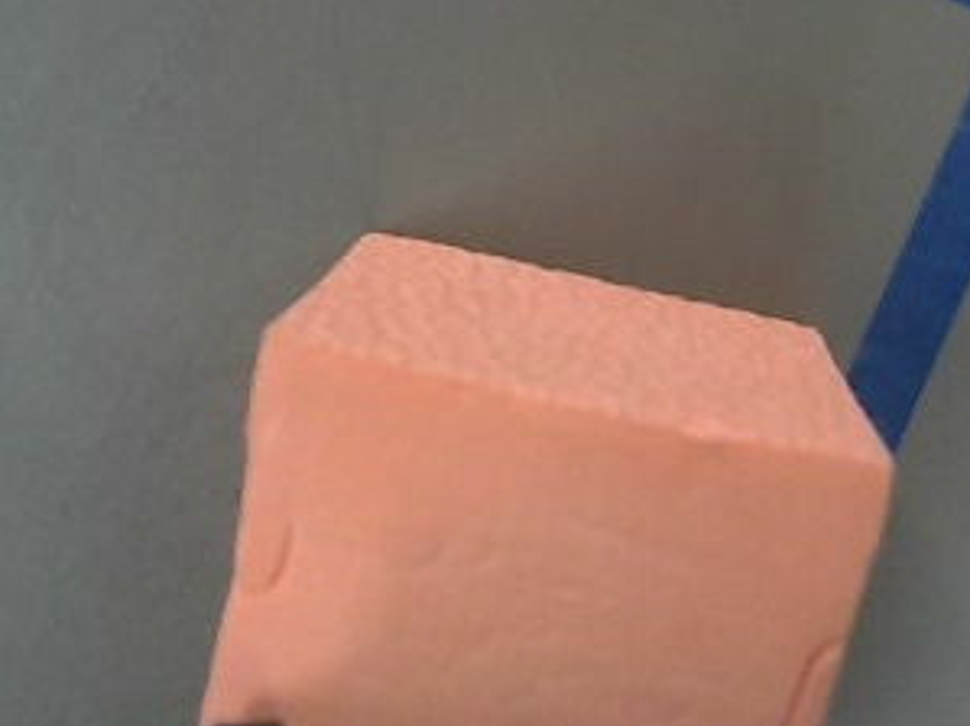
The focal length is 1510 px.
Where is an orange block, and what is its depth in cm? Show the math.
Position in the image: (559, 536)
Endpoints: (231, 590), (829, 690)
Span in pixels = √((829 − 231)² + (690 − 590)²) = 606 px
Actual span ≈ 5.6 cm
Depth = focal length × actual span / span in pixels = 1510 × 5.6 / 606 = 14.0 cm
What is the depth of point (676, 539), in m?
0.136
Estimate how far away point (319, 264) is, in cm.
19.4
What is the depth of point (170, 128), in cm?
19.2
